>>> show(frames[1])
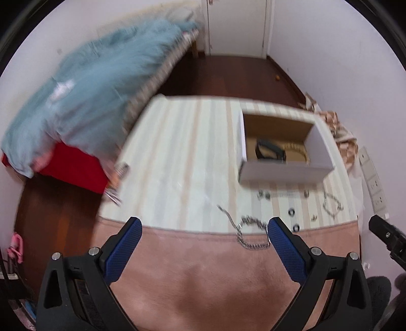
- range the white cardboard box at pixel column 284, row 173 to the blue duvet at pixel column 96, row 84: 0.490m.
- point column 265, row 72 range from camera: 1.474m.
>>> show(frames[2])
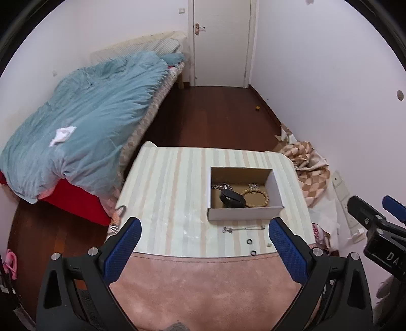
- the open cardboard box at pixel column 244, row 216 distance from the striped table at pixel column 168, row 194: 0.217m.
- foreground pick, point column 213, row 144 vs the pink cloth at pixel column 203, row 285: The pink cloth at pixel column 203, row 285.
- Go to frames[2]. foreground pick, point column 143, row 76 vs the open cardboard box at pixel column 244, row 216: The open cardboard box at pixel column 244, row 216.
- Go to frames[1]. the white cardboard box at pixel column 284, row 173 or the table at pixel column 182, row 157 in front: The white cardboard box.
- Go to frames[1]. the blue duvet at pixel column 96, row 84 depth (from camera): 0.294m.
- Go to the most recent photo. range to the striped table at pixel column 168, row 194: 0.429m.
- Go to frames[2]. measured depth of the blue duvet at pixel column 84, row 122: 0.405m.
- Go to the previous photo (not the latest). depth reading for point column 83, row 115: 0.276m.
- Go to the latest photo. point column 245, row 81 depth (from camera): 2.123m.
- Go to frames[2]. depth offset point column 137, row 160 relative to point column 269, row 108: -1.092m.
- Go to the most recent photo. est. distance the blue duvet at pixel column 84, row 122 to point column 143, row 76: 0.599m.
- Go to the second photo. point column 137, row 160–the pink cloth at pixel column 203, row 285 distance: 0.439m.
